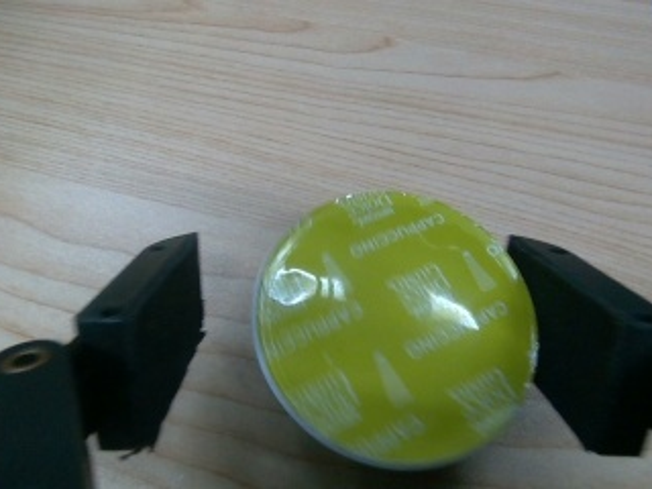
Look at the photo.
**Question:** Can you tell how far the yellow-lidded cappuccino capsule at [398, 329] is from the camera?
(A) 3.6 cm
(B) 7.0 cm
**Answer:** (B)

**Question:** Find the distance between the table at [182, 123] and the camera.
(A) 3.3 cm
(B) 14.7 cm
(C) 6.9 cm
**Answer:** (B)

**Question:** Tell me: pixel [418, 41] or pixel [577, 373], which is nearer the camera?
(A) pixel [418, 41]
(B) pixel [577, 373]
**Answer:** (B)

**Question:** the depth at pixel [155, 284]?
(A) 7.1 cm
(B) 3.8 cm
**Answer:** (A)

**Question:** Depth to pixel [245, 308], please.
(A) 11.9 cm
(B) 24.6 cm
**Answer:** (A)

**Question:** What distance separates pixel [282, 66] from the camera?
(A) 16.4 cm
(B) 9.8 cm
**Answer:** (A)

